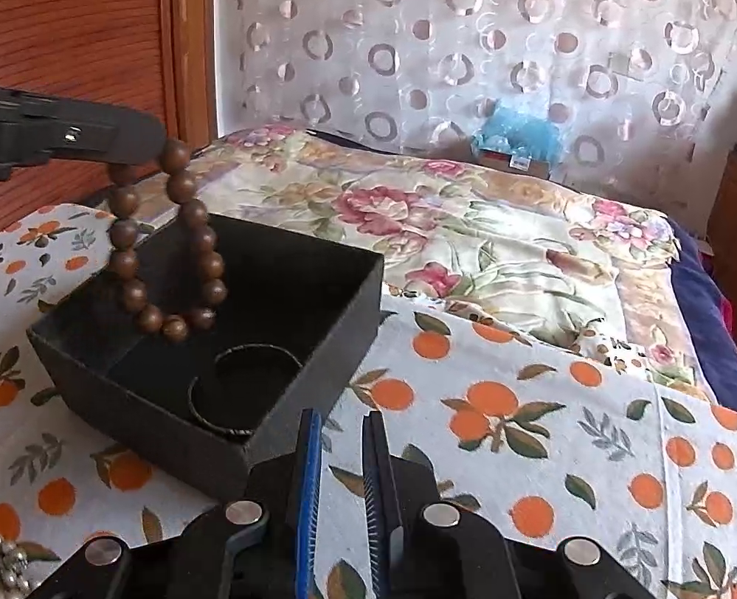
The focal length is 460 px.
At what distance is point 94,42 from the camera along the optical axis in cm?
83.2

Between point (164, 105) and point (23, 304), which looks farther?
point (164, 105)

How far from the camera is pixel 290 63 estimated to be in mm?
1932

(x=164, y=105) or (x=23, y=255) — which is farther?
(x=164, y=105)

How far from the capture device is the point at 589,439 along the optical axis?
20.6cm

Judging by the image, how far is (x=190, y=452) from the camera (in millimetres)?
147

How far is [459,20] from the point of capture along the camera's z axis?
1.620 meters

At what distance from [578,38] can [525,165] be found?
622 millimetres

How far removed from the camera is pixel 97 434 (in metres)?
0.189

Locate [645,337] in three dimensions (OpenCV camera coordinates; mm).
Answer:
(515, 66, 730)

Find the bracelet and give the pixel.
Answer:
(212,263)

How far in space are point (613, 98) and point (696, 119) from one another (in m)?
0.393

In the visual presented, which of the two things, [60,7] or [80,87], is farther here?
[80,87]

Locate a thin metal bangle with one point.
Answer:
(226, 432)

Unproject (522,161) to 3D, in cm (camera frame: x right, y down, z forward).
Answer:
(62.0, -55.3, 168.9)

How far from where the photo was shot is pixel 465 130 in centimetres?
189.4

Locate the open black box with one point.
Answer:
(167,444)

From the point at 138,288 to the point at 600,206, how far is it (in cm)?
129.4

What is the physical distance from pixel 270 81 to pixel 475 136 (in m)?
1.014

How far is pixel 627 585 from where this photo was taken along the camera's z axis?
55mm

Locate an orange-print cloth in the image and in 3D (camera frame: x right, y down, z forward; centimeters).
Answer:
[566,466], at (9.6, 7.9, 19.3)
